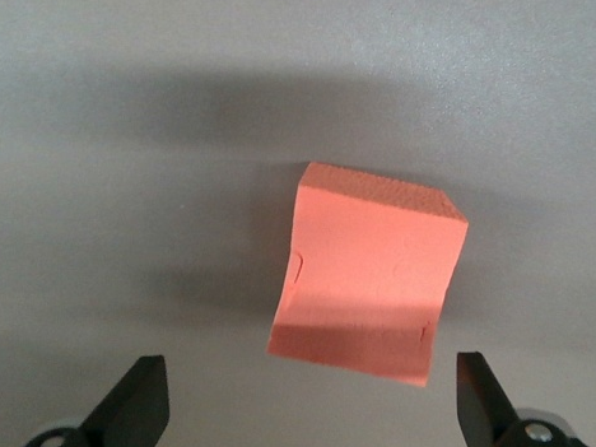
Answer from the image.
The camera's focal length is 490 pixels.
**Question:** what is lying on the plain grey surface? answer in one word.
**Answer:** block

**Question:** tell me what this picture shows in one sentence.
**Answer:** an orange-pink block sits on a smooth grey surface, with two black gripper fingers poking in at the bottom corners.

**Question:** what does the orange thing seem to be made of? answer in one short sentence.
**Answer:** it looks like it's made of foam.

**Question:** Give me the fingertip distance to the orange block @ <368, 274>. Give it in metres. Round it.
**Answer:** about 0.04 metres

